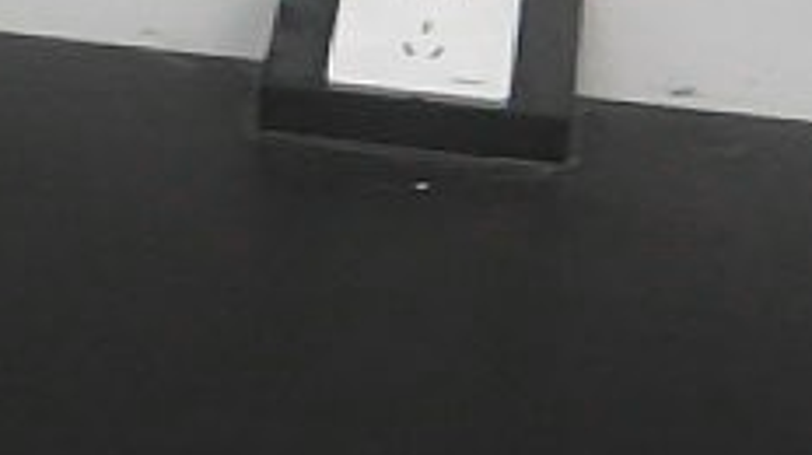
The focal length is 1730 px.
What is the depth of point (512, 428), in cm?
58.5
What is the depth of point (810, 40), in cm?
84.8
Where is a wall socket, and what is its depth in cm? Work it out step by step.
Position in the image: (428, 19)
Edge pixels: (336, 11), (517, 34)
Apparent span = sqrt((517 - 336)^2 + (34 - 11)^2) = 182 px
Actual span: about 8.5 cm
Depth = focal length * actual span / apparent span = 1730 * 8.5 / 182 = 80.8 cm
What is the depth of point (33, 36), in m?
0.870
